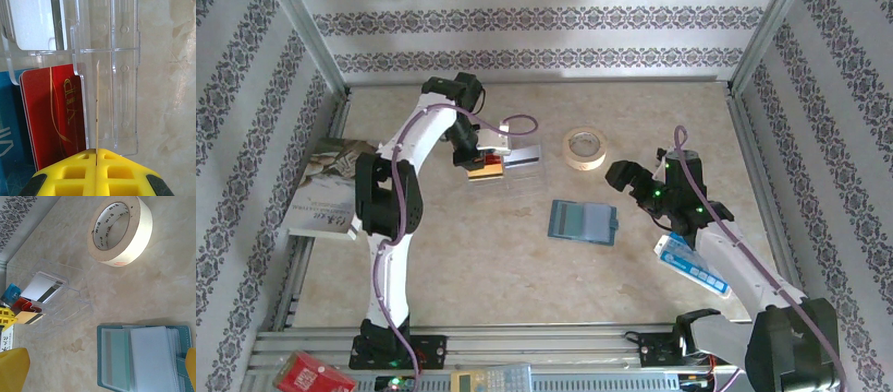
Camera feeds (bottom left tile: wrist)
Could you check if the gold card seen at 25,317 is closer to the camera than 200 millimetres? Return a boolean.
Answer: false
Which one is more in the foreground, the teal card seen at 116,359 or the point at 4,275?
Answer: the teal card seen at 116,359
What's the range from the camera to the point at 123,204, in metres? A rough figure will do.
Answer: approximately 0.25 metres
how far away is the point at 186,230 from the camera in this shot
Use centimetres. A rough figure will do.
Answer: approximately 21 centimetres
